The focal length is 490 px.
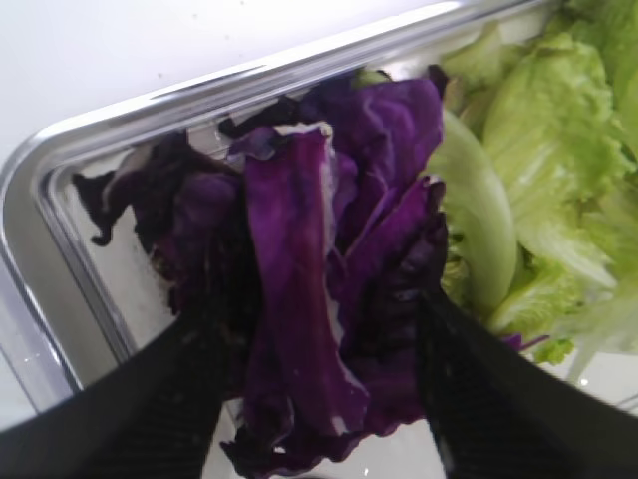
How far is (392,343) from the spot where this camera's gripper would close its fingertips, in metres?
0.039

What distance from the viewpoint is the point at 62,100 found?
5.81 inches

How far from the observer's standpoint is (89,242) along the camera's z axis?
0.159 m

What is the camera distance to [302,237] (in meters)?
0.132

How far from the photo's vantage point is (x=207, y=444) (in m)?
0.102

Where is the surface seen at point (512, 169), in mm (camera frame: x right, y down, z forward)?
(57, -14, 145)

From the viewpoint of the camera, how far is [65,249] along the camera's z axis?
0.154m

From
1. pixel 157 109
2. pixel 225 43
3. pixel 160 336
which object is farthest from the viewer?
pixel 225 43

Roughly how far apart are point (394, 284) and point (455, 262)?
2.9cm

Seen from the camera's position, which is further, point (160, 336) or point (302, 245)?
point (302, 245)

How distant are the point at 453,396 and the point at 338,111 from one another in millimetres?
81

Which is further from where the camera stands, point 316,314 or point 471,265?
point 471,265

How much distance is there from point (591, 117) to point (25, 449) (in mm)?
138

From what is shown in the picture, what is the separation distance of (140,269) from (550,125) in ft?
0.440

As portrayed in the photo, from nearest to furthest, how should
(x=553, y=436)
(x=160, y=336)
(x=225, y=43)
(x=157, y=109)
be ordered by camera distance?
1. (x=553, y=436)
2. (x=160, y=336)
3. (x=157, y=109)
4. (x=225, y=43)

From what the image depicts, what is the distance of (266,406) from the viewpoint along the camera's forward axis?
5.92 inches

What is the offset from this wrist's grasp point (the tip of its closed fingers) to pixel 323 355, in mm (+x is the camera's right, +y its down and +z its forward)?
(0, 13, 23)

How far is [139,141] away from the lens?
128 millimetres

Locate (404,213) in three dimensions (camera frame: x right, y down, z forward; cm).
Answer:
(2.5, -0.1, 14.7)

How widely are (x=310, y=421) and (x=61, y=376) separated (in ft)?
0.290

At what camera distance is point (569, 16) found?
6.32 inches

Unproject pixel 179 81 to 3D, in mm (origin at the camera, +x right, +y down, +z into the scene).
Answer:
(-43, -42, 151)

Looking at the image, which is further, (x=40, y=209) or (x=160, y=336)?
(x=40, y=209)

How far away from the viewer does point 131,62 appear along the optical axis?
0.149m

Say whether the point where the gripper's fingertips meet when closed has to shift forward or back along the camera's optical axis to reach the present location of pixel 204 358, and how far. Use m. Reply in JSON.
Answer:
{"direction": "back", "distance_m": 0.023}

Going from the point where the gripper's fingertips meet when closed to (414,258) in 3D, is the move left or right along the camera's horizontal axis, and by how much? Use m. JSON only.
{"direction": "right", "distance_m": 0.028}
